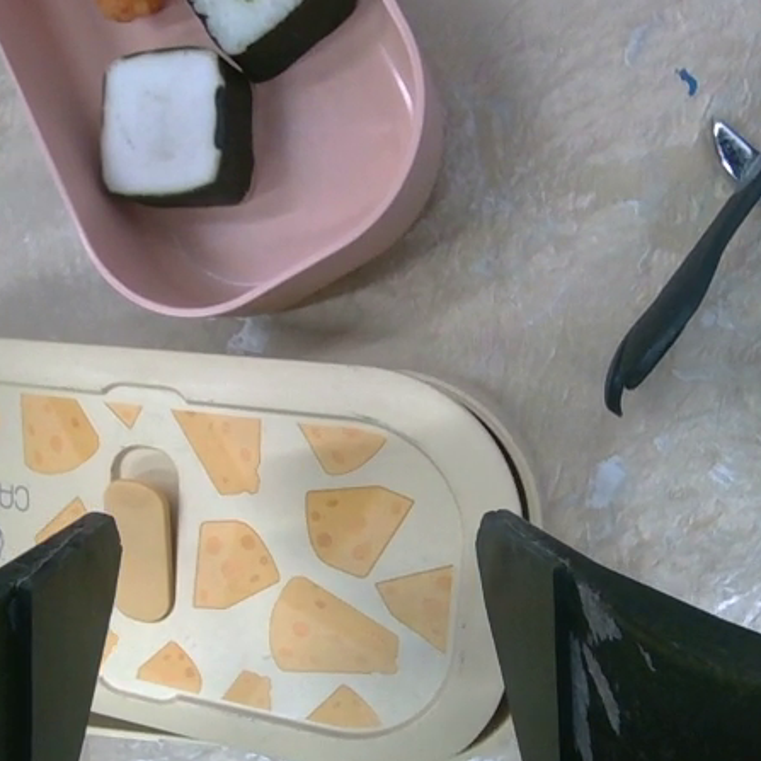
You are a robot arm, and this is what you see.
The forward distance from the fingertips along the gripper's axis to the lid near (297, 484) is 3.0 centimetres.
